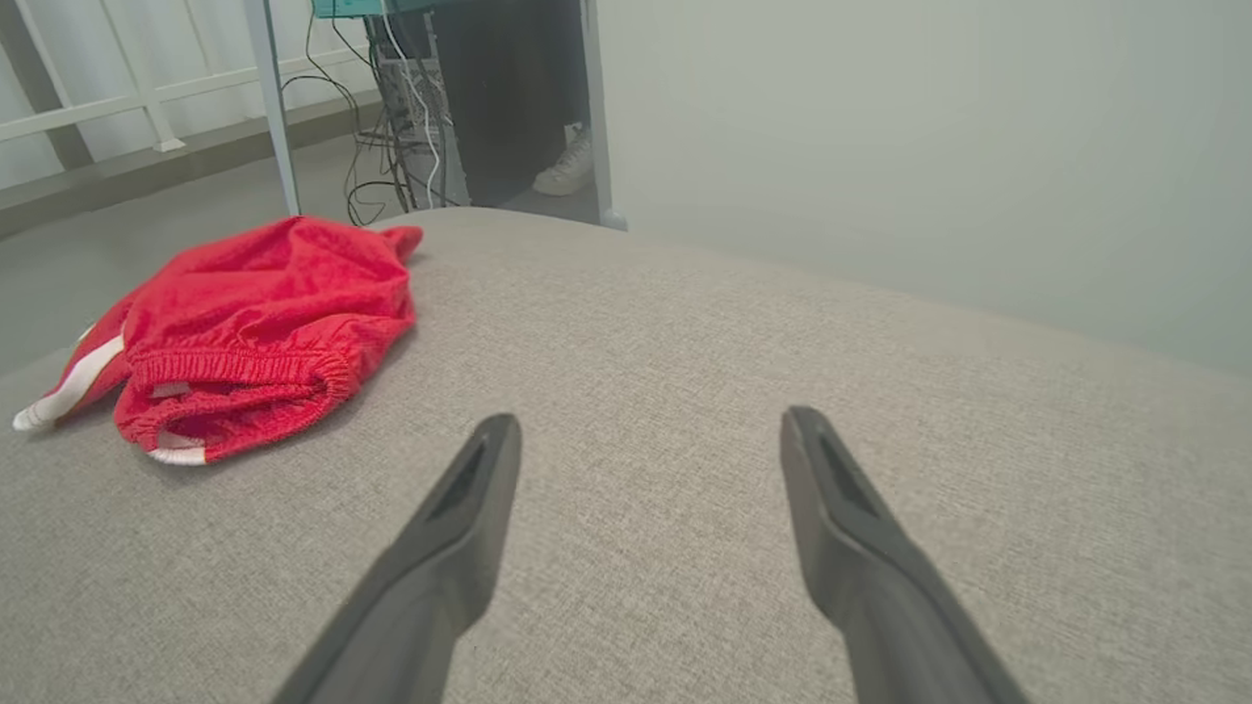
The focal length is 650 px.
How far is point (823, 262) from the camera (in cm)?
72.5
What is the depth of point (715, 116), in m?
0.717
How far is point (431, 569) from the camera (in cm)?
7.7
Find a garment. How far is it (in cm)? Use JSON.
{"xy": [248, 335], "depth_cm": 31.8}
